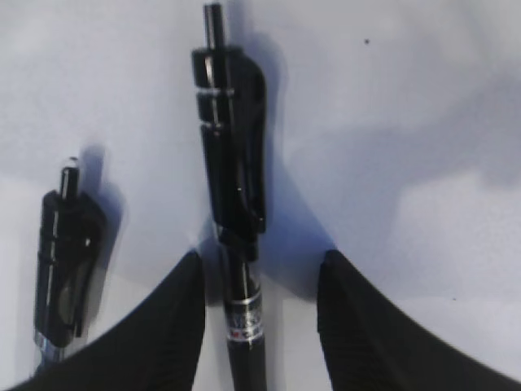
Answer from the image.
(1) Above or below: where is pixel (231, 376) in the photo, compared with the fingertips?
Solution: Below
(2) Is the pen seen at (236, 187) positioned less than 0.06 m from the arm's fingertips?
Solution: Yes
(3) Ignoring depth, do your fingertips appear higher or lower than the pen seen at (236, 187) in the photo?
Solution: Lower
